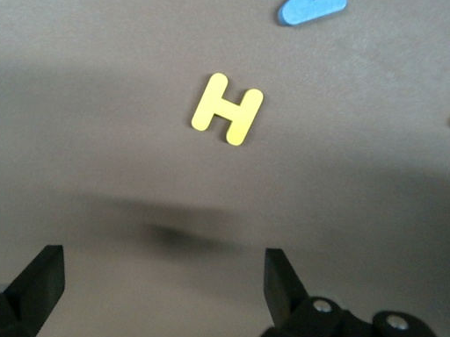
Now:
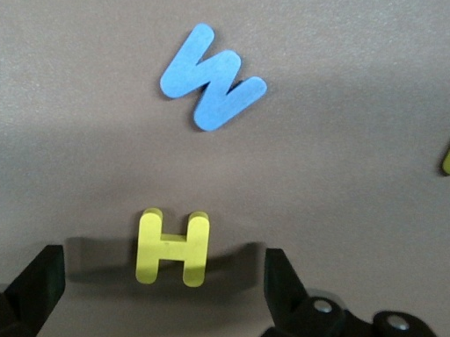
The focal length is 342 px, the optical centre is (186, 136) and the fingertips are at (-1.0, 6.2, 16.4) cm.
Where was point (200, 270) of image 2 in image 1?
[243, 131]
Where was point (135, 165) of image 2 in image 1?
[219, 37]
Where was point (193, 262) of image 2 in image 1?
[239, 124]
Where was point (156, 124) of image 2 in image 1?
[247, 8]
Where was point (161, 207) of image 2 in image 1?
[228, 76]
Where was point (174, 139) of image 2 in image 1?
[257, 25]
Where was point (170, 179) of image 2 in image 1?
[243, 56]
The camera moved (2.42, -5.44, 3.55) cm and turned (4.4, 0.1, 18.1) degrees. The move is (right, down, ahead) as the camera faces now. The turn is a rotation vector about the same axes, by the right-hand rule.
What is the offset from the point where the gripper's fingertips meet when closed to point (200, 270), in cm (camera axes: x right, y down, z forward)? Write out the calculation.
Same point in image 1: (243, 131)
Lens distortion: small
Corrected for the turn = (243, 131) rotated by (-4.4, -0.1, -18.1) degrees = (242, 139)
Disparity in y = 139 - 270 = -131 px
Pixels from centre = 139 - 136 = 3 px
Depth = (focal length * move down - pixels from centre * move ahead) / disparity = (342 * (-5.44) - 3 * 3.55) / (-131) = (-1860.48 - 10.65) / (-131) = -1871.13 / (-131) = 14.3 cm
Right of the camera = (x - centre x) * depth / focal length = (200 - 186) * 14.3 / 342 = 0.6 cm
Down from the camera = (y - centre y) * depth / focal length = (270 - 136) * 14.3 / 342 = 5.6 cm
From the fingertips = (right, down, depth) - fingertips = (0.6, 5.6, 14.3) - (-1.0, 6.2, 16.4) = (1.6, -0.6, -2.1) cm
Would closing now pinch that exact spot? yes
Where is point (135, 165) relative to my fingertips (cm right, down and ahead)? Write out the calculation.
Same point in image 1: (219, 37)
Lens distortion: small
Corrected for the turn = (219, 37) rotated by (-4.4, -0.1, -18.1) degrees = (190, 59)
Disparity in y = 59 - 165 = -106 px
Pixels from centre = 59 - 136 = -77 px
Depth = (focal length * move down - pixels from centre * move ahead) / disparity = (342 * (-5.44) - (-77) * 3.55) / (-106) = (-1860.48 - (-273.35)) / (-106) = -1587.13 / (-106) = 15.0 cm
Right of the camera = (x - centre x) * depth / focal length = (135 - 186) * 15.0 / 342 = -2.2 cm
Down from the camera = (y - centre y) * depth / focal length = (165 - 136) * 15.0 / 342 = 1.3 cm
From the fingertips = (right, down, depth) - fingertips = (-2.2, 1.3, 15.0) - (-1.0, 6.2, 16.4) = (-1.2, -4.9, -1.4) cm
Would closing now pinch that exact spot? no
